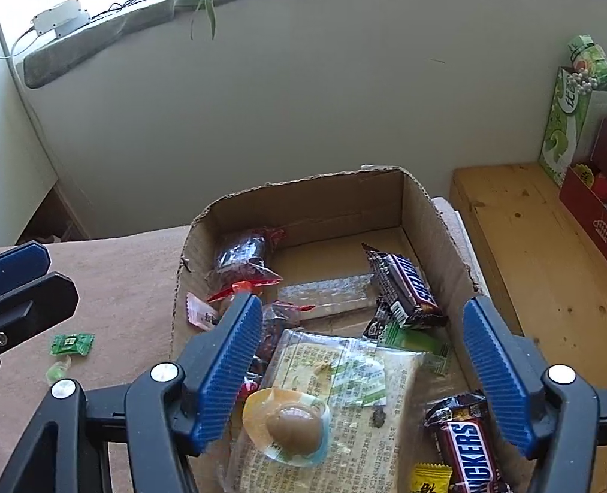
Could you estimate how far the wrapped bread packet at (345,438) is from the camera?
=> 16.6 cm.
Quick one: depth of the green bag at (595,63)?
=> 44.5 cm.
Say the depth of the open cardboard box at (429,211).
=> 23.7 cm.
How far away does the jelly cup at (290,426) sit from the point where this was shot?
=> 15.9 cm.
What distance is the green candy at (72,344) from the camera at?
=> 27.8 cm.
